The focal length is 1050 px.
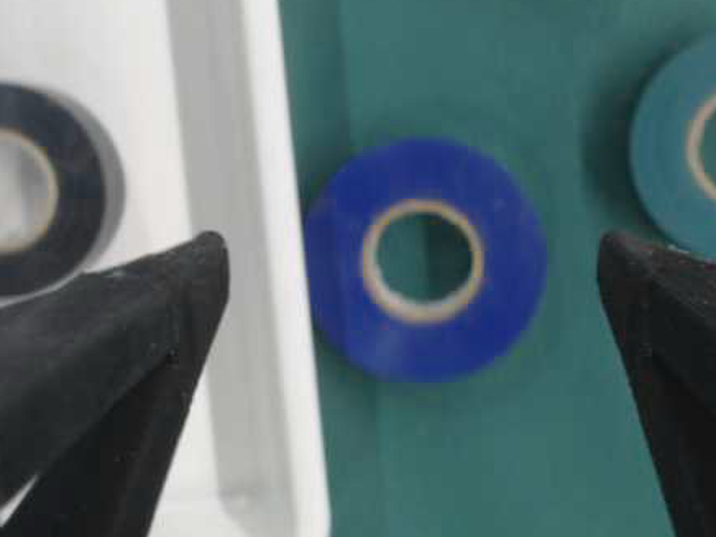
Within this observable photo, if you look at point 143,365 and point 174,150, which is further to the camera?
point 174,150

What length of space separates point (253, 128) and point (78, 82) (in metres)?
0.074

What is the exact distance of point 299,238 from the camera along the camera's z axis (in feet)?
0.976

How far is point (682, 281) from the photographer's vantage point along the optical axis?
0.438 ft

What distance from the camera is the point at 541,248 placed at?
1.026 ft

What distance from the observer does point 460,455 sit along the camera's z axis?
34.1 centimetres

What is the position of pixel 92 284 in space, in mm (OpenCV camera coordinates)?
(-33, 2, 132)

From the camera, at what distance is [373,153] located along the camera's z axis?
12.37 inches

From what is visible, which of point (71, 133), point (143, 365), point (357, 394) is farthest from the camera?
point (357, 394)

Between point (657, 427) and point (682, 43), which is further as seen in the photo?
point (682, 43)

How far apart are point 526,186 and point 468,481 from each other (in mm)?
98

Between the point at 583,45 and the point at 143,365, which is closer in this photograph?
the point at 143,365

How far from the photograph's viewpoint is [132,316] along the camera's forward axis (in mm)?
123

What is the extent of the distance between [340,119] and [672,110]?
4.02 inches

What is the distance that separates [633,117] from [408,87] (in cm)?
7.1

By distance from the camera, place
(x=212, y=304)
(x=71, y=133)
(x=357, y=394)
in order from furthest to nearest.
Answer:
(x=357, y=394) > (x=71, y=133) > (x=212, y=304)

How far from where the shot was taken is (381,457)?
0.344m

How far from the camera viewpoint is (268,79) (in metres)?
0.291

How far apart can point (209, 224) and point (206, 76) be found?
47 millimetres

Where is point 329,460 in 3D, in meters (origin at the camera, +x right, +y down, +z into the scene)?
(-0.009, 0.063, 0.345)

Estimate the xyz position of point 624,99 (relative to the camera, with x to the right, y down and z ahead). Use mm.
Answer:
(83, -53, 323)

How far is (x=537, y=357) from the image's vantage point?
335 mm

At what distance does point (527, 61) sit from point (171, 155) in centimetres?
11.7
